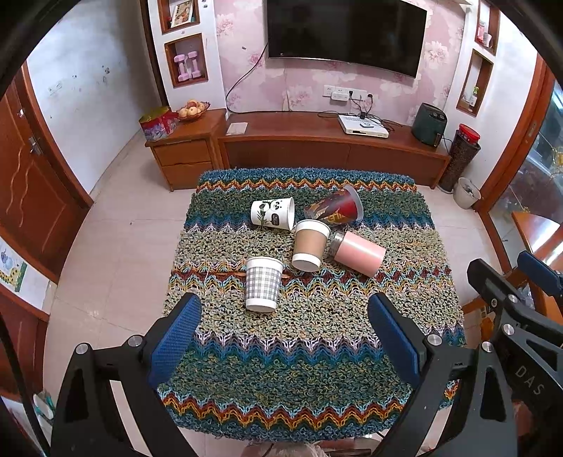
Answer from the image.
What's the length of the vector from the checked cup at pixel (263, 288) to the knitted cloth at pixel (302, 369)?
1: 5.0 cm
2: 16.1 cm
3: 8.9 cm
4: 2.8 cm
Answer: 2: 16.1 cm
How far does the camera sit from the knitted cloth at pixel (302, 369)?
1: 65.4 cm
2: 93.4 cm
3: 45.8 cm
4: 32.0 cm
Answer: 4: 32.0 cm
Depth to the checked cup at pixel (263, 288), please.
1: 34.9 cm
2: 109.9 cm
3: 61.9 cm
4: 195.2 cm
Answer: 1: 34.9 cm
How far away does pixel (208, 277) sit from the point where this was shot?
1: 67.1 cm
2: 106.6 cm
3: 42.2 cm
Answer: 3: 42.2 cm
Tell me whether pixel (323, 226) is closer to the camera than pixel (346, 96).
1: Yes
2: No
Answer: 1: Yes
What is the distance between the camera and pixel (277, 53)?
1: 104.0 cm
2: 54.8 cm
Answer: 1: 104.0 cm
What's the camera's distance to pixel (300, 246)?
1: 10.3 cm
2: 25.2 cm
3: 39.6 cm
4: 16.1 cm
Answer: 3: 39.6 cm
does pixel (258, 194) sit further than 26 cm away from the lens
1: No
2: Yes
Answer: 2: Yes
